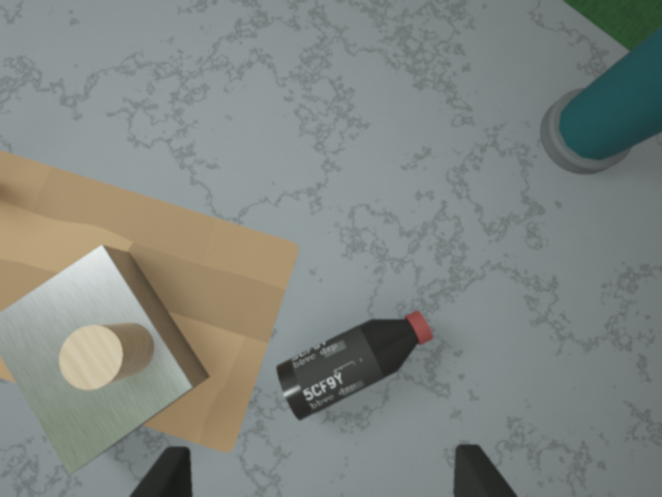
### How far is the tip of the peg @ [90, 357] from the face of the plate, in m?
About 0.05m.

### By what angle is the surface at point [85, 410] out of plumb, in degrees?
About 90 degrees.

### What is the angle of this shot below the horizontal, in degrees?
About 82 degrees.

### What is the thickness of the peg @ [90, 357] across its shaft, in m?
About 0.05m.

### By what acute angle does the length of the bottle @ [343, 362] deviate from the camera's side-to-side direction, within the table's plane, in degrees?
About 26 degrees.

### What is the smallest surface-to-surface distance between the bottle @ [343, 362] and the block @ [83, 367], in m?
About 0.07m.

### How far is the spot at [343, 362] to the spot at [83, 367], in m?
About 0.20m.

